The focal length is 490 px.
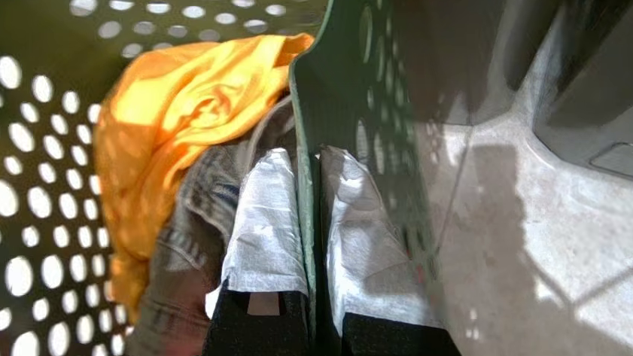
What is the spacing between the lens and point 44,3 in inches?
8.18

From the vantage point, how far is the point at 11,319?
0.184 metres

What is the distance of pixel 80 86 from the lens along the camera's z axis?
249mm

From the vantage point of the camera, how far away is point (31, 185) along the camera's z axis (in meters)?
0.206

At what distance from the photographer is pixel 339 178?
0.359ft

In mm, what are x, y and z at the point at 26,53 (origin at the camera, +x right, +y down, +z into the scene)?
(-132, -57, 208)

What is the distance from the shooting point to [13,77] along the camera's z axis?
20.3 centimetres

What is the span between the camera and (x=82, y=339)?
21.8 cm

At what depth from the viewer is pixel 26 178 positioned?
0.668 feet

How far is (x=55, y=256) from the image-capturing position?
21.2 centimetres
